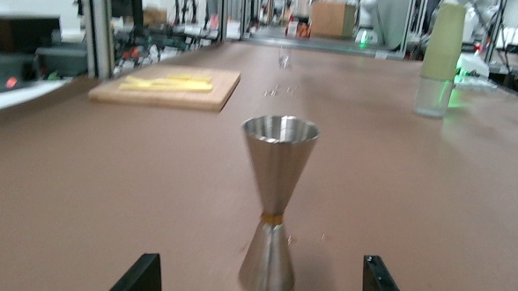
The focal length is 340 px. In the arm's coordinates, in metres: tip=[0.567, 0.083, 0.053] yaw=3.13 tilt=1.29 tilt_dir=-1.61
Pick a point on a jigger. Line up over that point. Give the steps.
Jigger: at (273, 143)
Where the gripper would land: below the picture
Gap right in the picture: about 0.002 m
Gap up in the picture: about 0.039 m
Picture right, in the arm's axes = (cos(yaw), sin(yaw)) = (cos(3.13), sin(3.13)) = (-1.000, 0.012)
Picture up, in the arm's axes = (-sin(yaw), cos(yaw)) = (-0.012, -1.000)
Move = gap right * picture right + gap up * picture up = 0.002 * (-1.000, 0.012) + 0.039 * (-0.012, -1.000) = (-0.002, -0.039) m
Target = tip + move = (0.567, 0.083) + (-0.002, -0.039) = (0.565, 0.044) m
Distance to move = sqrt((-0.002)^2 + (-0.039)^2) = 0.039 m
Lined up to begin with (within 0.02 m)? 0.039 >= 0.02, so no
